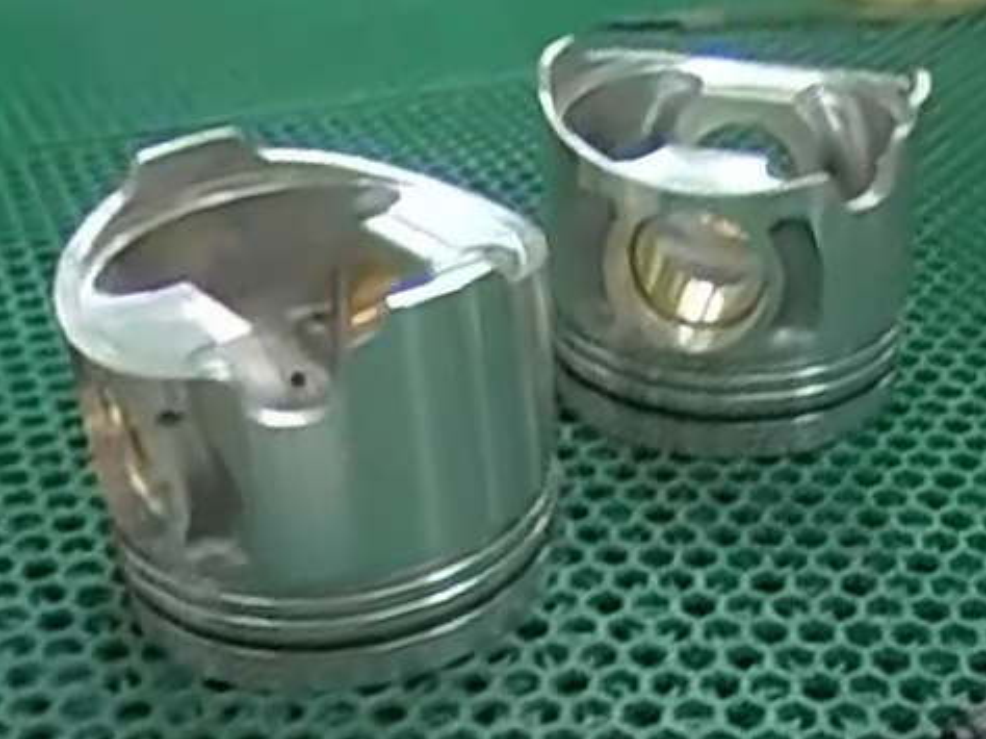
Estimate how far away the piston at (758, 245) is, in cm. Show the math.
Edge pixels: (734, 58), (734, 455)
Actual size: about 12.2 cm
Size in pixels = 455 - 58 = 397 px
Focal length: about 1530 px
Distance from the camera = focal length * actual size / size in pixels = 1530 * 12.2 / 397 = 47.0 cm
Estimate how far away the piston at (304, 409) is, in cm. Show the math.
Edge pixels: (294, 149), (294, 691)
Actual size: about 13.3 cm
Size in pixels = 691 - 149 = 542 px
Distance from the camera = focal length * actual size / size in pixels = 1530 * 13.3 / 542 = 37.5 cm
